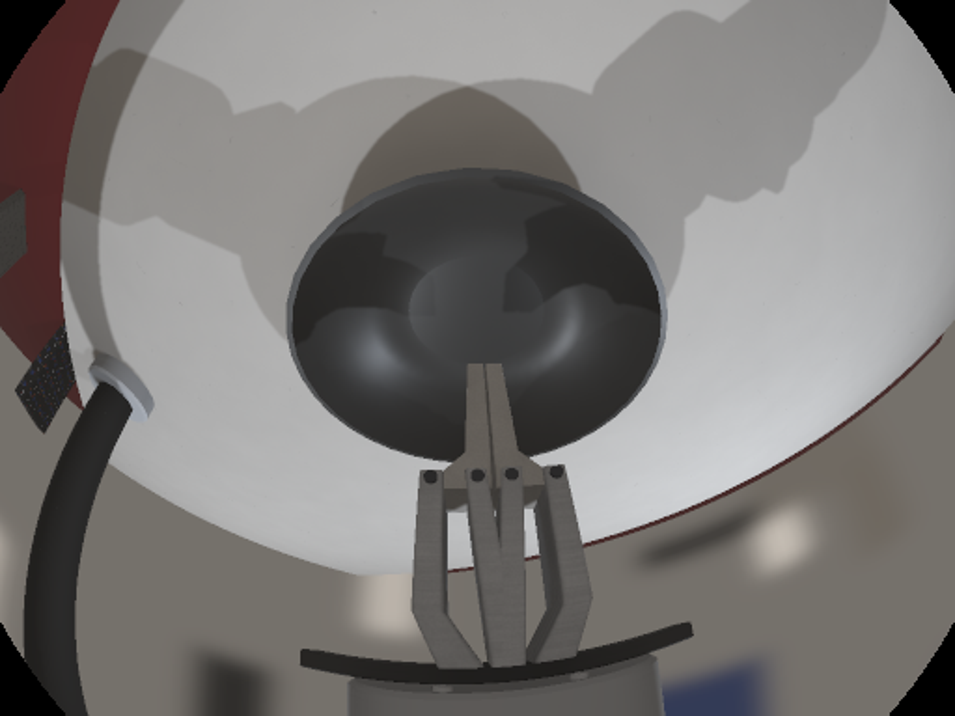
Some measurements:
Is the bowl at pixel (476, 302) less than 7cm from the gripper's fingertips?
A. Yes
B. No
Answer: A. Yes
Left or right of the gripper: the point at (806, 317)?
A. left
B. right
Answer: B. right
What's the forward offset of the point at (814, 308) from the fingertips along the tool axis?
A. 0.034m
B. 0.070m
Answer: A. 0.034m
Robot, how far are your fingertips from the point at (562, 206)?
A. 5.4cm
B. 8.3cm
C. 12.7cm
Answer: B. 8.3cm
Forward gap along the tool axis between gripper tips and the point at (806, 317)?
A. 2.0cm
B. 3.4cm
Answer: B. 3.4cm
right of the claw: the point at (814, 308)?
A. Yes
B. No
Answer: A. Yes
